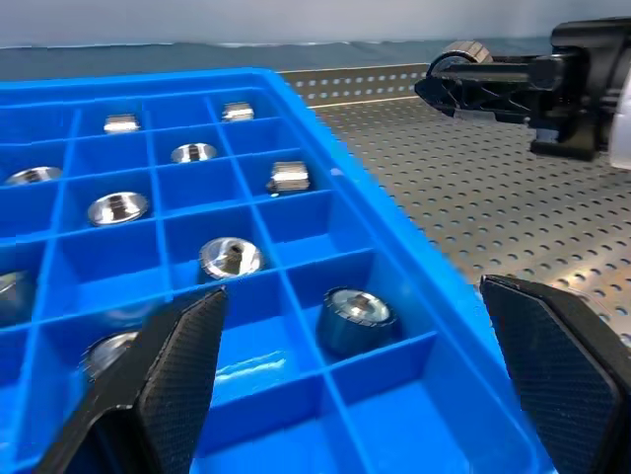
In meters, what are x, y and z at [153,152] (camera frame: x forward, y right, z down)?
(0.265, -0.112, -0.060)

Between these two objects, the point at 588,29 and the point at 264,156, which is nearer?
the point at 588,29

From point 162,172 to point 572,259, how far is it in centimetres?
30.9

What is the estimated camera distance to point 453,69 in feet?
0.748

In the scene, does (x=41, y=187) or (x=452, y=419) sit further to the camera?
(x=41, y=187)

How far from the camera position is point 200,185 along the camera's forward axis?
26.0cm

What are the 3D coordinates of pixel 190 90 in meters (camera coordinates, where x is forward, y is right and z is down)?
(0.320, -0.104, -0.124)

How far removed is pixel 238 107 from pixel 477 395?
278mm

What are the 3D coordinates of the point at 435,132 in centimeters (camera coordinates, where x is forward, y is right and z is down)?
(46.1, 14.2, -12.7)

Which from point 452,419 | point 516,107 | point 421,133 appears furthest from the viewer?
point 421,133

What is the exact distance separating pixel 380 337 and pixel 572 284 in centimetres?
18.8

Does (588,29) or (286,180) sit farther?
(286,180)

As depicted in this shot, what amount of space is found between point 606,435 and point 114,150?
0.957ft

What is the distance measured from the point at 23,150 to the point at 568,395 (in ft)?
0.995

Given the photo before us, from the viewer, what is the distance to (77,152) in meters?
0.254

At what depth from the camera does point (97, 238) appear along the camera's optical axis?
0.653 feet

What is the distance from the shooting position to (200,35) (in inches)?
22.83

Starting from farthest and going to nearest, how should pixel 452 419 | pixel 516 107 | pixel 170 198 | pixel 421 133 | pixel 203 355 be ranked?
pixel 421 133, pixel 170 198, pixel 516 107, pixel 452 419, pixel 203 355

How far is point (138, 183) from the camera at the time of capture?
0.240m

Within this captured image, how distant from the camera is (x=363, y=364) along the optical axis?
0.155 m

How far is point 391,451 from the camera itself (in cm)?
15.8

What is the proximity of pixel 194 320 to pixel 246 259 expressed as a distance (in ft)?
0.393

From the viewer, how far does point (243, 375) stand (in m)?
0.181
